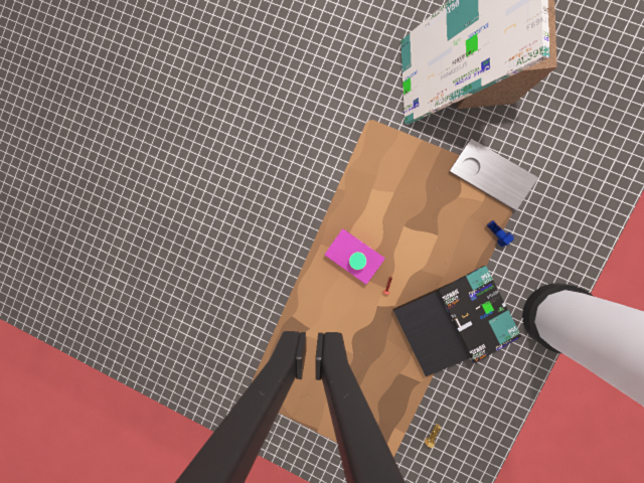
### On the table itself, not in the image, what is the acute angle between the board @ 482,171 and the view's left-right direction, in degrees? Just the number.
32

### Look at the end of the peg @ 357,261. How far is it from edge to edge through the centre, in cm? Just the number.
2.2

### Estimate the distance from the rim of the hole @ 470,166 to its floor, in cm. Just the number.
0.7

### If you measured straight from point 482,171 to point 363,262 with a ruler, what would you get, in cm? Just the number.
20.0

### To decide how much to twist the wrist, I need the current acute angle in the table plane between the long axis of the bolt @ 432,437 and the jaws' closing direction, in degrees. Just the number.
66

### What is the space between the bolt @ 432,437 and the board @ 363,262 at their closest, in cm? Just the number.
21.9

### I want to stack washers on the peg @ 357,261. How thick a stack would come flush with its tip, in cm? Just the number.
1.7

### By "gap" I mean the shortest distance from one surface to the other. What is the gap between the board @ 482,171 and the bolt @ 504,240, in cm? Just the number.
2.6

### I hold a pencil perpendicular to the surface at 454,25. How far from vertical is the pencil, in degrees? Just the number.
58

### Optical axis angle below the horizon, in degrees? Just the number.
83

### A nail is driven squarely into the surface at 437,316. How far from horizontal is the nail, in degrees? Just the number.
90

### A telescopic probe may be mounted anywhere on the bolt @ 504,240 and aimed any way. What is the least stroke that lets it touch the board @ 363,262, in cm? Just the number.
14.1

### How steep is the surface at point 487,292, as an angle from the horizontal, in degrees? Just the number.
14

